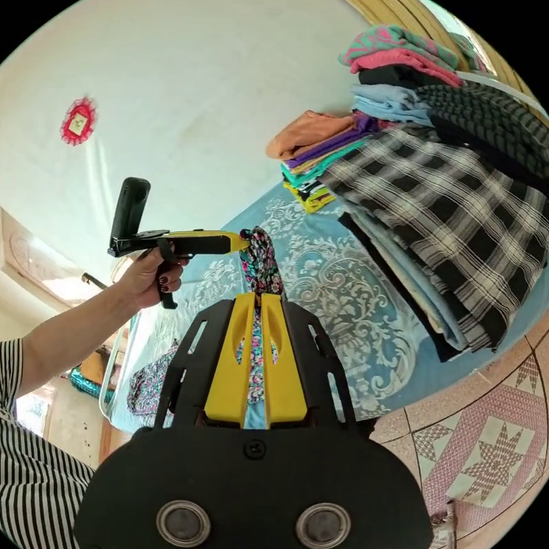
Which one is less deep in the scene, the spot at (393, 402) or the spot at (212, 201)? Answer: the spot at (393, 402)
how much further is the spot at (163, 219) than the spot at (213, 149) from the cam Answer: 16.4 cm
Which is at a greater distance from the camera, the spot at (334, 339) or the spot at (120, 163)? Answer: the spot at (120, 163)
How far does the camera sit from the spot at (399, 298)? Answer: 32.0 cm
